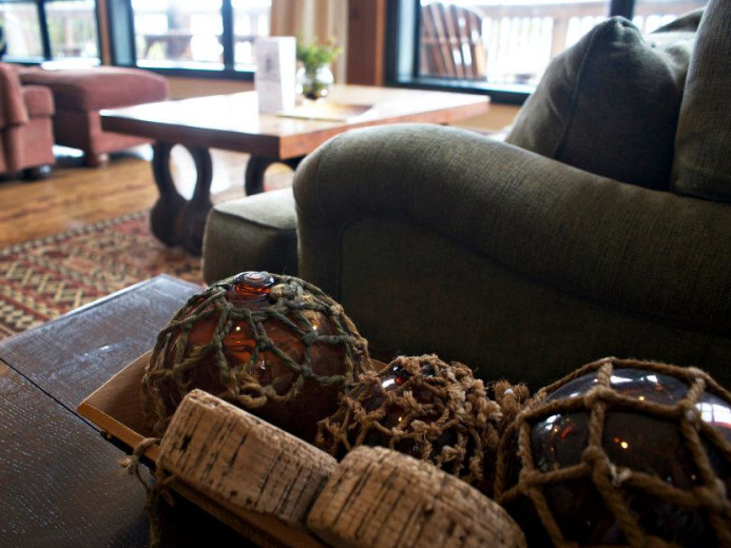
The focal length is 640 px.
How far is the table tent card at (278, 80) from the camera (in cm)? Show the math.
Edges: (275, 36), (275, 114)
Physical size ~ 26.5 cm
Size in the image = 114 - 36 = 78 px
Distance = focal length * physical size / size in the image = 640 * 26.5 / 78 = 217.4 cm
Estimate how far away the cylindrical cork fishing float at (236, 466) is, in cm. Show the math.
Edges: (169, 422), (315, 498)
Physical size ~ 9.6 cm
Size in the image = sqrt((315 - 169)**2 + (498 - 422)**2) = 165 px
Distance = focal length * physical size / size in the image = 640 * 9.6 / 165 = 37.2 cm
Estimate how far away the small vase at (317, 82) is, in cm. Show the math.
Edges: (297, 82), (334, 82)
Physical size ~ 13.4 cm
Size in the image = 334 - 297 = 37 px
Distance = focal length * physical size / size in the image = 640 * 13.4 / 37 = 231.8 cm
